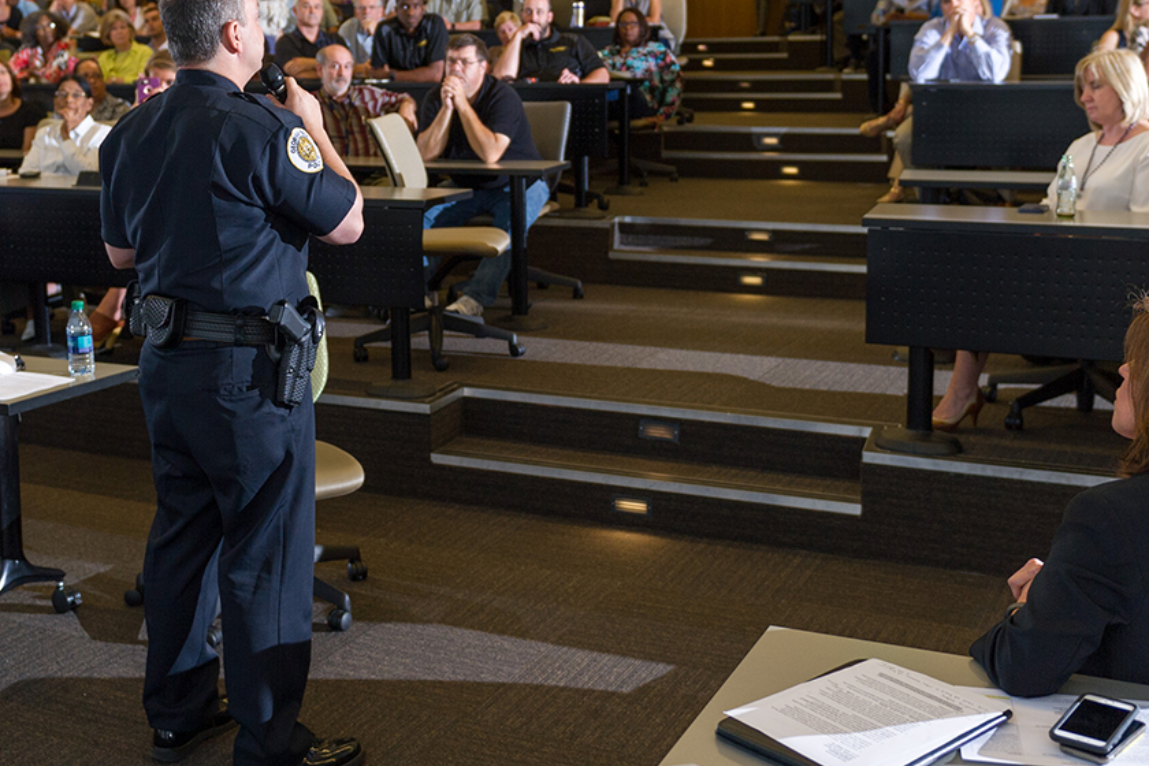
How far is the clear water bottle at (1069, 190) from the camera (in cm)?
371.9
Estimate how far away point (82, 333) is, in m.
3.39
